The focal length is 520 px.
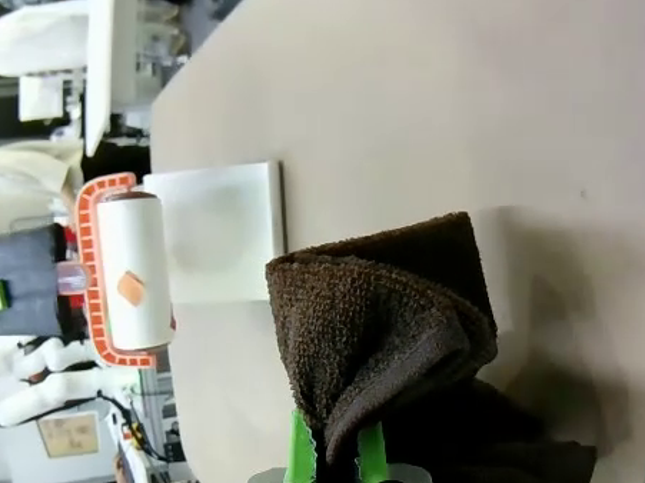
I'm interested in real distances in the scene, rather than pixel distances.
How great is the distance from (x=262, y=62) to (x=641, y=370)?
0.358 meters

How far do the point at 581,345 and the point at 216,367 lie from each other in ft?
1.539

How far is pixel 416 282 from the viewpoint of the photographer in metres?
0.121

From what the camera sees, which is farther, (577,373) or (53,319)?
(53,319)

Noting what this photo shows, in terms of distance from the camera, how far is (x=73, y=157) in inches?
79.88

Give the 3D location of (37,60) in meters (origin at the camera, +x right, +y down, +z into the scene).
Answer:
(-1.724, -1.138, 2.727)

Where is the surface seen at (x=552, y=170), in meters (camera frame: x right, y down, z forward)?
(0.088, -0.028, 0.186)

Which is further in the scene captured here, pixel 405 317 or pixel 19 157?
pixel 19 157

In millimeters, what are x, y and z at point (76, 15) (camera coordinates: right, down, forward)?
(-1463, -1389, 2691)

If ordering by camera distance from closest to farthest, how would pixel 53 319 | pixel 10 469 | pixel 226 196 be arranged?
1. pixel 53 319
2. pixel 226 196
3. pixel 10 469

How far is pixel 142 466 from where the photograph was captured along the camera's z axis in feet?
6.632

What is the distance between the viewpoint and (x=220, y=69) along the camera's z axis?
499 millimetres

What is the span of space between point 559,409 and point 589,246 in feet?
0.218

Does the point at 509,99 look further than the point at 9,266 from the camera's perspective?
No

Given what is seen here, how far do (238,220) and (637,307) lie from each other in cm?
29.4

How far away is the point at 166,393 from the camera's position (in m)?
1.987

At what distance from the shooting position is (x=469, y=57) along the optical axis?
0.716 ft

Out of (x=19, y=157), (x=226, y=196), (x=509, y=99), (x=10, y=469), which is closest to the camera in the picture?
(x=509, y=99)

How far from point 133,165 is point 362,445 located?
6.653ft

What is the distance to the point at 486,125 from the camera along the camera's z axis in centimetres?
21.4

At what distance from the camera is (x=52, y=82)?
3.691 meters

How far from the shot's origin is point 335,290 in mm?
124

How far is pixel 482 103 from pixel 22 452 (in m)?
5.457
